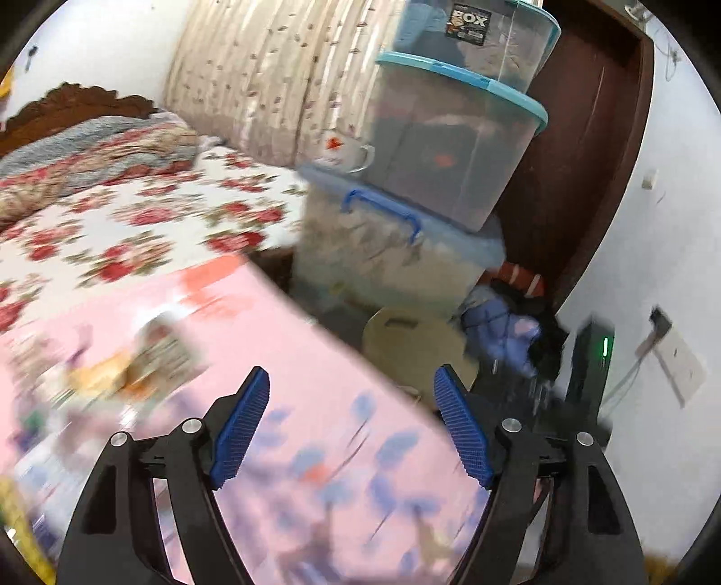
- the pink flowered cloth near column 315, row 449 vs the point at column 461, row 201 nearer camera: The pink flowered cloth near column 315, row 449
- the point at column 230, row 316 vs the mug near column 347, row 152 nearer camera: The point at column 230, row 316
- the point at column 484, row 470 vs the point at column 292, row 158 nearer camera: The point at column 484, row 470
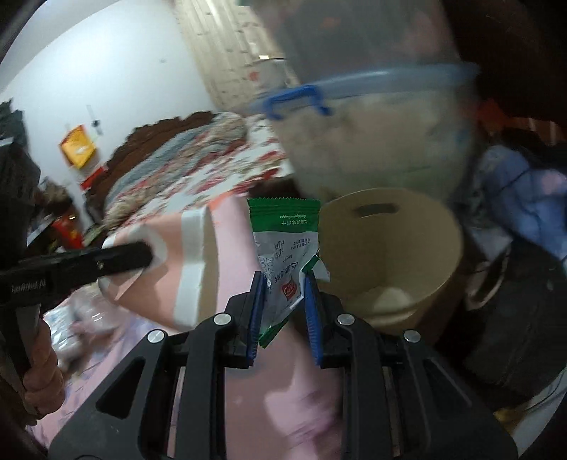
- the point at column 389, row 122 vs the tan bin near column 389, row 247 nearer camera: The point at column 389, row 122
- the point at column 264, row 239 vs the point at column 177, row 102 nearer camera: The point at column 264, row 239
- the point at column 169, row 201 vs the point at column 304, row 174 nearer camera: The point at column 304, row 174
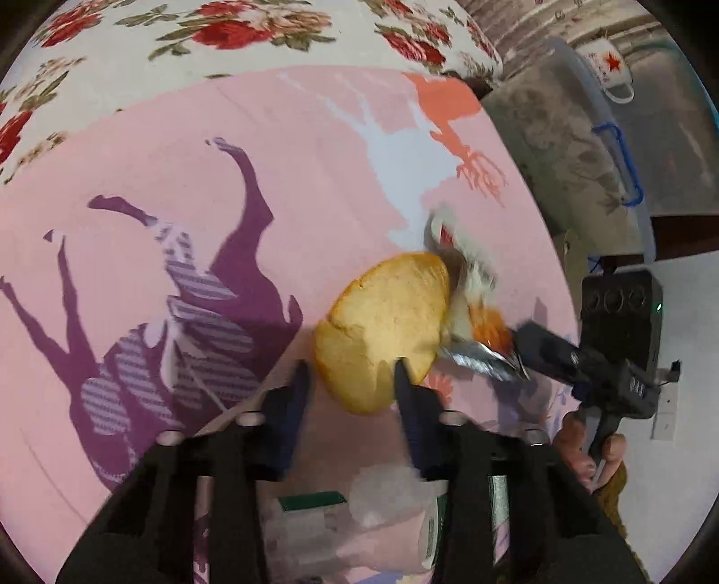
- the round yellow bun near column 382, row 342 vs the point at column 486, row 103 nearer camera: The round yellow bun near column 382, row 342
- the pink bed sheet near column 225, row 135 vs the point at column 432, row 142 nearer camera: The pink bed sheet near column 225, row 135
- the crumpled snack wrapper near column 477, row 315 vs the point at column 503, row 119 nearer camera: The crumpled snack wrapper near column 477, row 315
